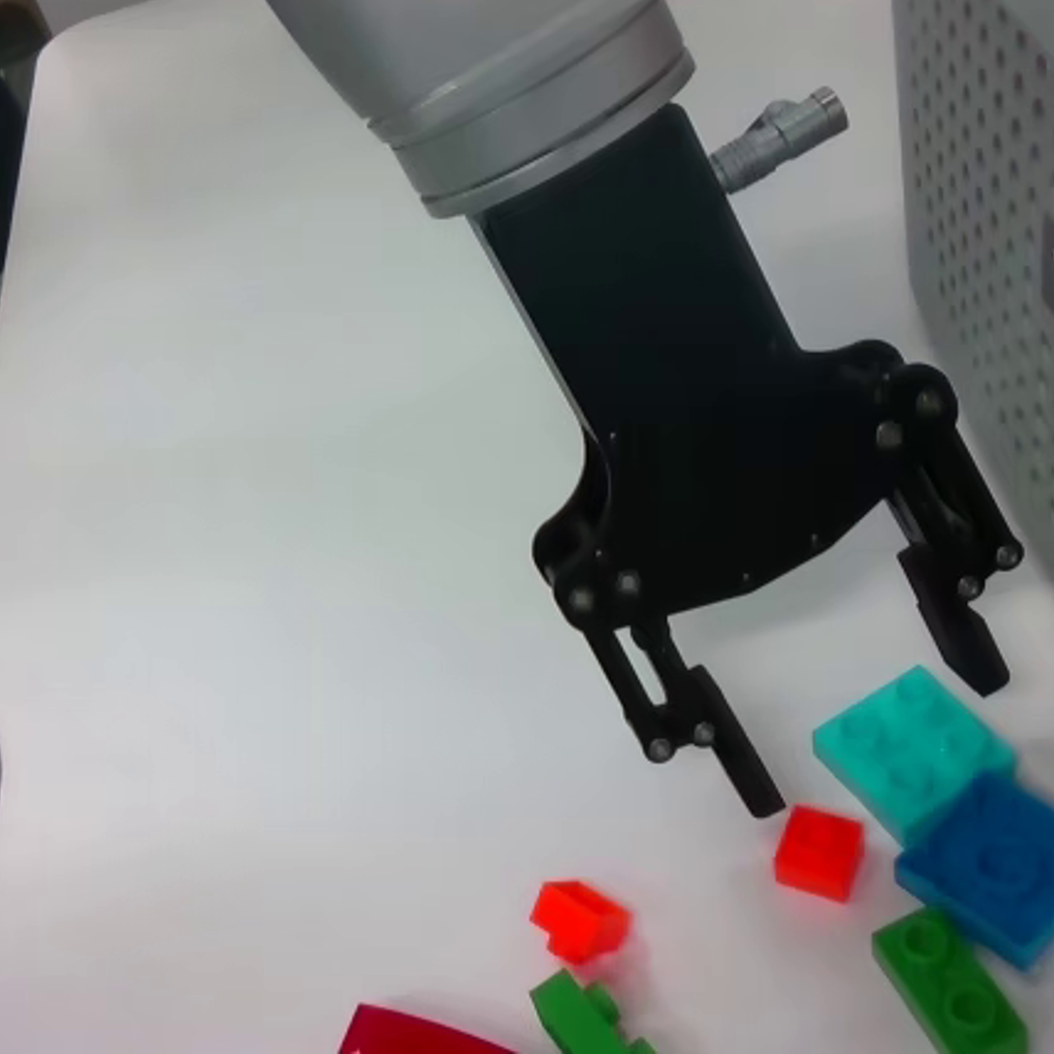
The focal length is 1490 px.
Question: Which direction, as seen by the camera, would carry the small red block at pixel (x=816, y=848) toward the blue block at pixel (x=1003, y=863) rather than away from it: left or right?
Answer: right

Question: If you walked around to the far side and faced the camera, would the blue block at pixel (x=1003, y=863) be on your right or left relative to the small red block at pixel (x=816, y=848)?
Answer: left

